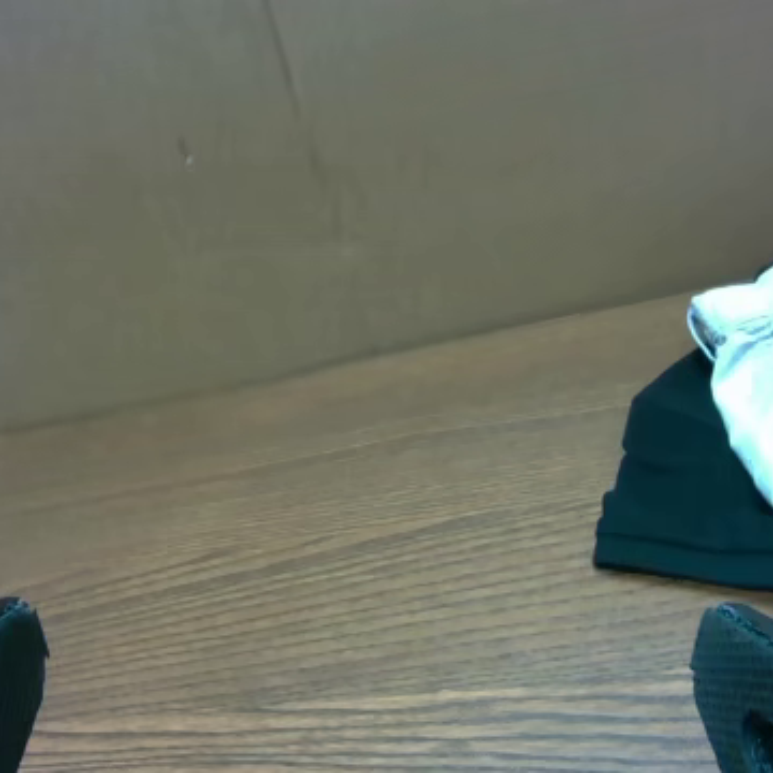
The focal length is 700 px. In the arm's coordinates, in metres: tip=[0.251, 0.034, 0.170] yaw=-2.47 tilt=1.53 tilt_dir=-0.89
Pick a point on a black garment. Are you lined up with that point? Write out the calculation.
Black garment: pixel (690, 527)
Spot straight below the gripper: below the image
Gap right in the image ≈ 0.111 m
Gap up in the image ≈ 0.202 m
Image right, in the arm's axes = (cos(yaw), sin(yaw)) = (cos(-2.47), sin(-2.47)) = (-0.783, -0.622)
Image up, in the arm's axes = (-sin(yaw), cos(yaw)) = (0.622, -0.783)
Move = gap right × image right + gap up × image up = 0.111 × (-0.783, -0.622) + 0.202 × (0.622, -0.783) = (0.039, -0.227) m
Target = tip + move = (0.251, 0.034) + (0.039, -0.227) = (0.290, -0.193) m
Distance to move = √(0.039² + (-0.227)²) = 0.230 m
Lined up (within 0.02 m)? 0.230 ≥ 0.02, so no
